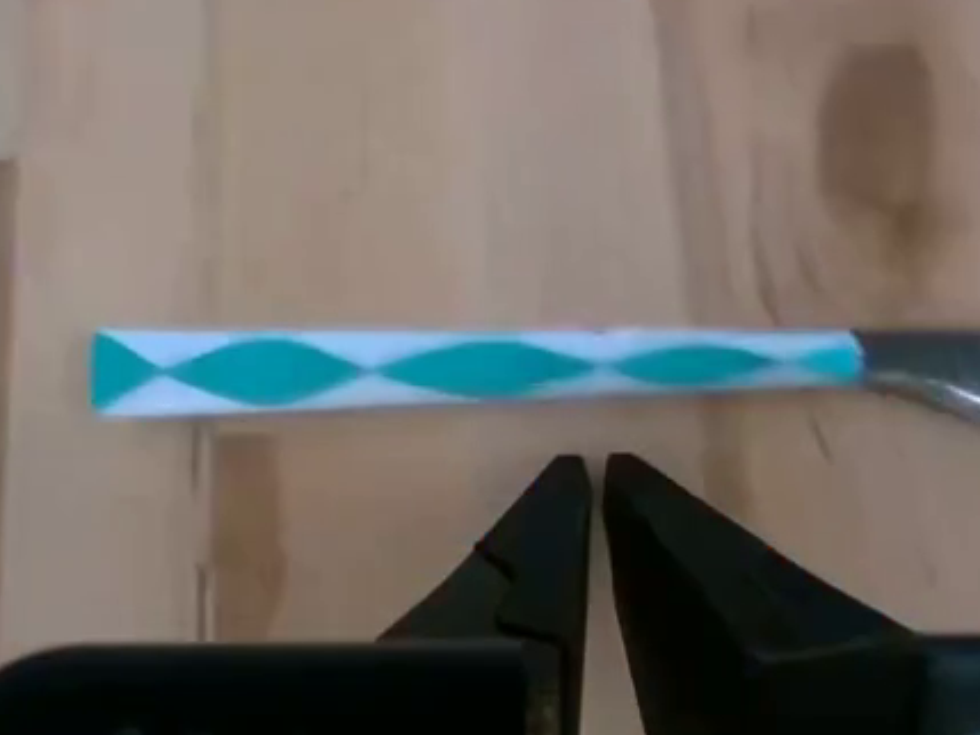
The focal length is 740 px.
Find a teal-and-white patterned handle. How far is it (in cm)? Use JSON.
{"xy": [163, 370], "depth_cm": 12.4}
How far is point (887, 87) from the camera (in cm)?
11.1
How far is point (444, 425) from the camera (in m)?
0.120
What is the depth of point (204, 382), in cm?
12.3
